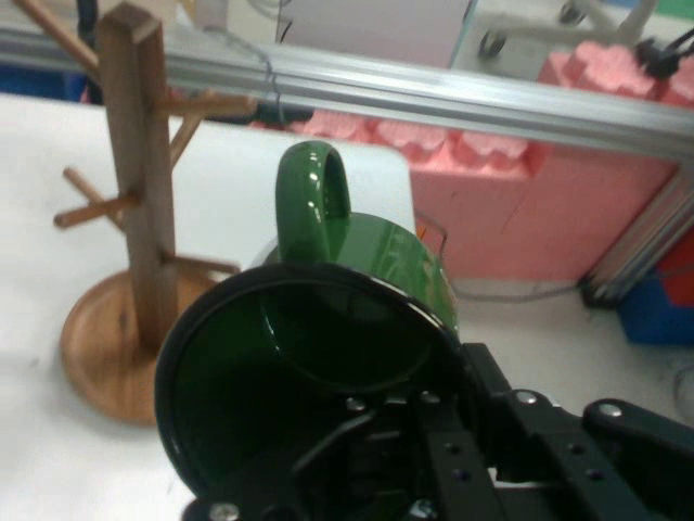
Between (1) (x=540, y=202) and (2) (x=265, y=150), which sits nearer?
(2) (x=265, y=150)

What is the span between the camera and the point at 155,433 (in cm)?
51.7

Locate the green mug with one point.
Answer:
(359, 271)

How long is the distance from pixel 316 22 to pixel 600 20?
122.1cm

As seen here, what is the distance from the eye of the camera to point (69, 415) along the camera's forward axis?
510 mm

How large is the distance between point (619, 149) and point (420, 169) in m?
0.315

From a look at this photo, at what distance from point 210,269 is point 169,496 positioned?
0.177 m

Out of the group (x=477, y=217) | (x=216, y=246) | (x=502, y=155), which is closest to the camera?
(x=216, y=246)

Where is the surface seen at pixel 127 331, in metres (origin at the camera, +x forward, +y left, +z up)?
(0.544, 0.181, -0.059)

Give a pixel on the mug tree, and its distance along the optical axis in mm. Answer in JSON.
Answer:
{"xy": [142, 186], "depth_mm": 371}

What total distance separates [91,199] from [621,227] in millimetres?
1140

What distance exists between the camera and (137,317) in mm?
501

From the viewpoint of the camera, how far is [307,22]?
108.8 centimetres

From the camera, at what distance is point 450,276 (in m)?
1.409

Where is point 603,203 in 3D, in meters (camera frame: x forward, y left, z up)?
(1.250, -0.484, 0.106)

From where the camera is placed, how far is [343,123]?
1.113m

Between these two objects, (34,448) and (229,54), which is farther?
(229,54)

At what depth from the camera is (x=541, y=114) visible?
37.43 inches

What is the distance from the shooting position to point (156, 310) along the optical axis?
0.479 metres
